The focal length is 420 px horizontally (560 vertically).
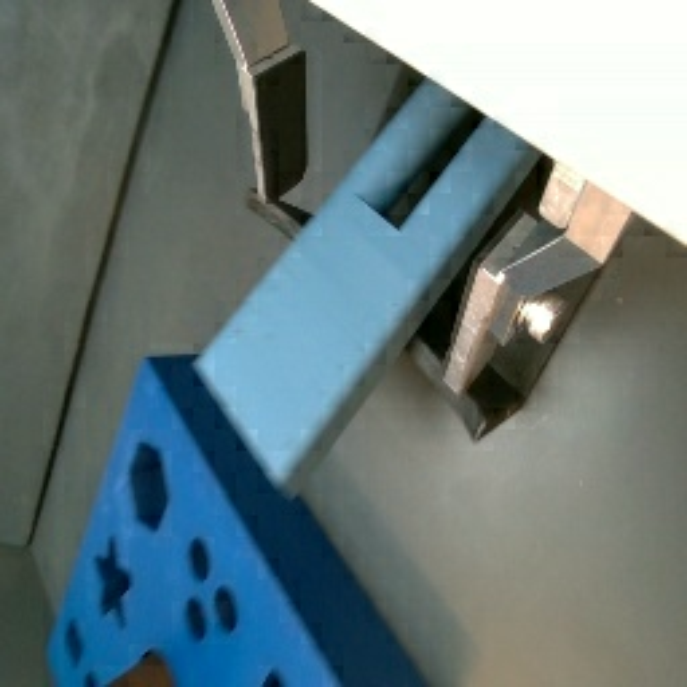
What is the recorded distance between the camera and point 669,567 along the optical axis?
162 millimetres

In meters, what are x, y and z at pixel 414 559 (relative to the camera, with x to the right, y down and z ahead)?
(0.041, 0.084, 0.219)

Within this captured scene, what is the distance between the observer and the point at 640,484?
0.167m

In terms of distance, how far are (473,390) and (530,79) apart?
9.2 centimetres

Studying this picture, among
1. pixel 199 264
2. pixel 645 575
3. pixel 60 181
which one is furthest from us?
pixel 60 181

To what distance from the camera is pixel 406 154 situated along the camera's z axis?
16.6cm

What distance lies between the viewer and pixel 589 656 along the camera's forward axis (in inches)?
6.94

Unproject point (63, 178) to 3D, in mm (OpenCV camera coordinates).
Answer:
(-227, -105, 347)

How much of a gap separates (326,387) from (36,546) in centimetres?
48.5

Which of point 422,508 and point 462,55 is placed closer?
point 462,55

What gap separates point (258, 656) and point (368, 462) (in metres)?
0.093

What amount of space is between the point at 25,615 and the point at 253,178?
0.415 meters

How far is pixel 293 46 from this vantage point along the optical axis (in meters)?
0.156

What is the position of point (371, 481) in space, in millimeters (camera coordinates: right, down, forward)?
(20, 56, 233)

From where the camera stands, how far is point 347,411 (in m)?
0.139

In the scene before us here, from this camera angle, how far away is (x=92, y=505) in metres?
0.396

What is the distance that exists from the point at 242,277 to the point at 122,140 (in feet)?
0.514

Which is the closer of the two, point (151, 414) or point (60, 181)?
point (151, 414)

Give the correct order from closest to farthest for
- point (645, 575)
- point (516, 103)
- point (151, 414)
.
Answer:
point (516, 103) → point (645, 575) → point (151, 414)

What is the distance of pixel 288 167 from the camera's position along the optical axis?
17.1cm

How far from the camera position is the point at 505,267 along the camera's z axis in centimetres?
10.4

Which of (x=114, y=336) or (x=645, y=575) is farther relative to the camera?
(x=114, y=336)

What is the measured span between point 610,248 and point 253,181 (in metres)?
0.235
